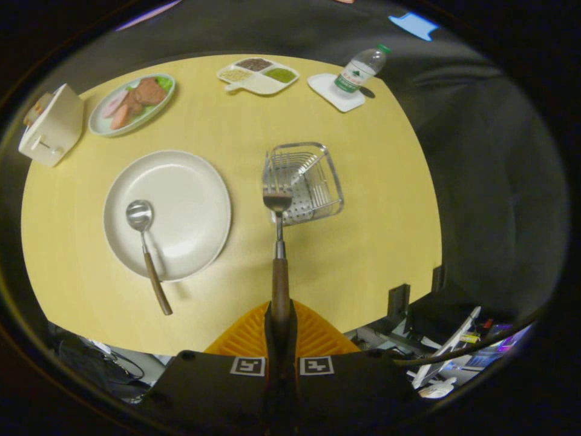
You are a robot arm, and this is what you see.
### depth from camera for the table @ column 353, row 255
Somewhere near 33.4 cm.

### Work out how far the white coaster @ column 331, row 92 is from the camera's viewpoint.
Somewhere near 38.8 cm.

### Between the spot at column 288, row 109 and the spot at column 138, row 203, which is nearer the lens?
The spot at column 138, row 203, I think.

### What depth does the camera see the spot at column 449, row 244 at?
The spot at column 449, row 244 sits about 74.4 cm away.

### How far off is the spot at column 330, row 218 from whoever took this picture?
Close to 33.3 cm.

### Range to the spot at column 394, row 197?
38.1 cm, roughly.

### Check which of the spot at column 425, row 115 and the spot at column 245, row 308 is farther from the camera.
The spot at column 425, row 115 is the farther one.

